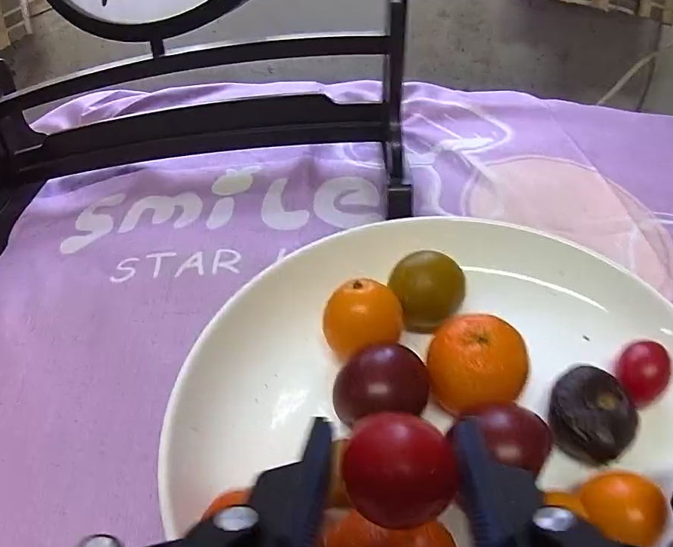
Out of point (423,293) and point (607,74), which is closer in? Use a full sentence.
Comparing point (423,293) with point (607,74), the nearer to the camera is point (423,293).

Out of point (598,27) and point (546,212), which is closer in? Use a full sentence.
Comparing point (598,27) with point (546,212), the nearer to the camera is point (546,212).

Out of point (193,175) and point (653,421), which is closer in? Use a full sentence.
Comparing point (193,175) with point (653,421), the nearer to the camera is point (653,421).

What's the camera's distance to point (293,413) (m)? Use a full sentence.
From the look of it, point (293,413) is 0.199 metres from the camera.

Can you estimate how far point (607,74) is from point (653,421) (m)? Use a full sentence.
Point (653,421) and point (607,74) sit about 0.973 metres from each other.

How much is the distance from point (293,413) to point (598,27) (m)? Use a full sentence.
The segment joining point (293,413) and point (598,27) has a length of 1.019 metres.

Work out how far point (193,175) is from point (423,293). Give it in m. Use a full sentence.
Measured in 3D, the distance from point (193,175) to point (423,293) is 0.229 metres.

